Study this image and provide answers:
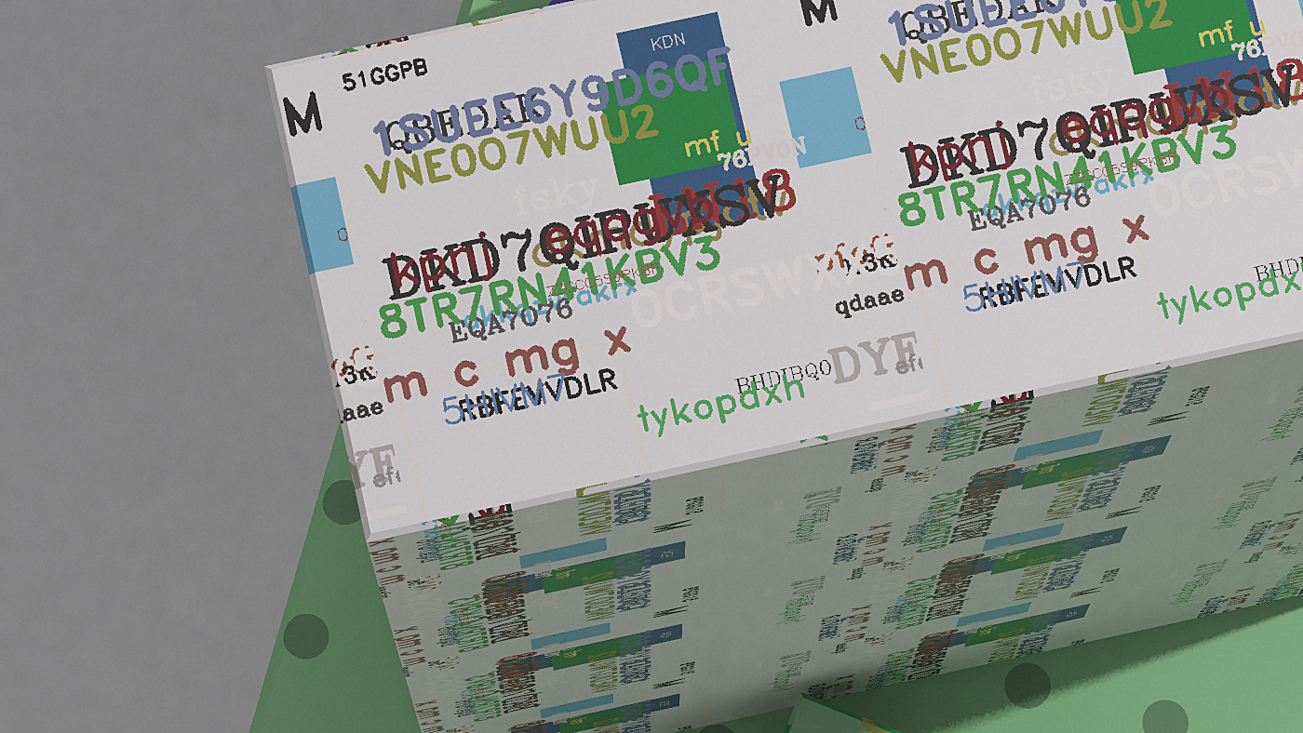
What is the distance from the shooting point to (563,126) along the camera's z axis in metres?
0.657

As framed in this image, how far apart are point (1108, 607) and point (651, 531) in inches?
6.66

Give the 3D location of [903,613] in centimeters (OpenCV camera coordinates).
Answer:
(3.8, 3.7, 79.3)

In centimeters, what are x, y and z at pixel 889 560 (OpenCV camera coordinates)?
(3.3, 2.7, 74.4)

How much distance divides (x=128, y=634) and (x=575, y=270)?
1.153 m

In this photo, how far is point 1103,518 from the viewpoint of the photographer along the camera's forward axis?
0.749m

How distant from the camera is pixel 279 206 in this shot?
1.821 meters

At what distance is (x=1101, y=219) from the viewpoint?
0.654m

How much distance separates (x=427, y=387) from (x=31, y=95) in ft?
3.931

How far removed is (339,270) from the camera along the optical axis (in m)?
0.653

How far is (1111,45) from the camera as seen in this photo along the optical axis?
0.659 m

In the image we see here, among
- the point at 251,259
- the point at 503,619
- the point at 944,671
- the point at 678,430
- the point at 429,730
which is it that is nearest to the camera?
the point at 678,430

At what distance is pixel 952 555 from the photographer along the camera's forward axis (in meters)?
0.752

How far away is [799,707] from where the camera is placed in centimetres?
83.4

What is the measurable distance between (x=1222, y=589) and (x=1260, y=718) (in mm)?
32

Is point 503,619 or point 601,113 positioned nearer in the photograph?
point 601,113

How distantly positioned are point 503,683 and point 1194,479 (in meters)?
0.109

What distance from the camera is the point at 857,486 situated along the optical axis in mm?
682

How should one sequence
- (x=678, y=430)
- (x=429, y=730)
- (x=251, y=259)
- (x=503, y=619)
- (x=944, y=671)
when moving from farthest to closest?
(x=251, y=259) > (x=944, y=671) > (x=429, y=730) > (x=503, y=619) > (x=678, y=430)

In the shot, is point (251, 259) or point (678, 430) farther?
point (251, 259)

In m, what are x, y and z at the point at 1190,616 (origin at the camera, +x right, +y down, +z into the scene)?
(0.088, 0.041, 0.862)

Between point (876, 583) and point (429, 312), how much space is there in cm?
13.0

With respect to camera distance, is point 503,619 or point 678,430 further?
point 503,619
